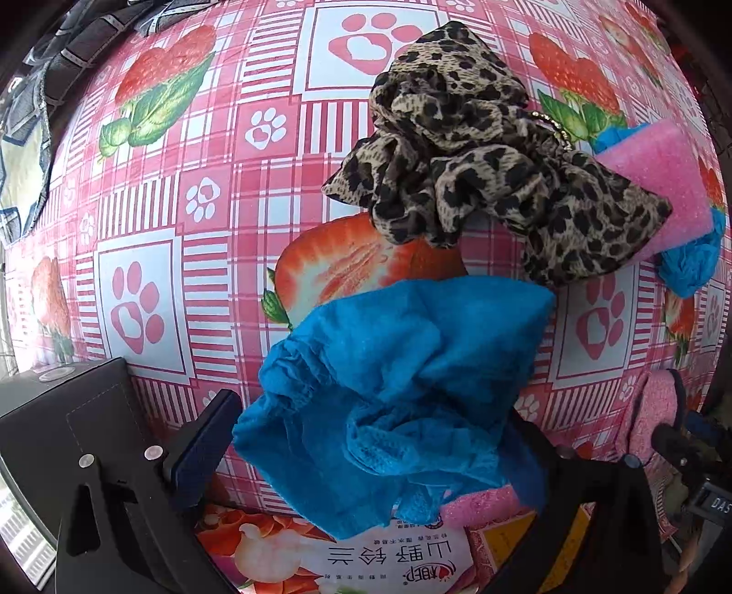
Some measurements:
(1) Looking at this photo, what's the depth of the point at (556, 182)? Use a full sentence.
Solution: The camera is separated from the point at (556, 182) by 6.7 cm.
(2) Looking at this photo, what's the depth of the point at (338, 470)? Use a full sentence.
Solution: The camera is separated from the point at (338, 470) by 8.1 cm.
(3) Looking at this photo, what's the depth of the point at (194, 314)? Use a full sentence.
Solution: The camera is separated from the point at (194, 314) by 10.8 cm.
(4) Looking at this photo, what's the depth of the point at (263, 487)? Use a full sentence.
Solution: The camera is separated from the point at (263, 487) by 12.6 cm.
(5) Looking at this photo, what's the depth of the point at (277, 386)? Use a full sentence.
Solution: The camera is separated from the point at (277, 386) by 7.8 cm.
(6) Looking at this photo, what's the depth of the point at (244, 343)? Use a full sentence.
Solution: The camera is separated from the point at (244, 343) by 11.0 cm.
(7) distance camera the point at (373, 446)
Use a full sentence.
Solution: The point at (373, 446) lies at roughly 6.7 cm from the camera.
(8) Checking: how far is the point at (277, 386) from the point at (373, 446)? Use a full sentence.
Solution: Going straight from the point at (277, 386) to the point at (373, 446) covers 3.2 cm.
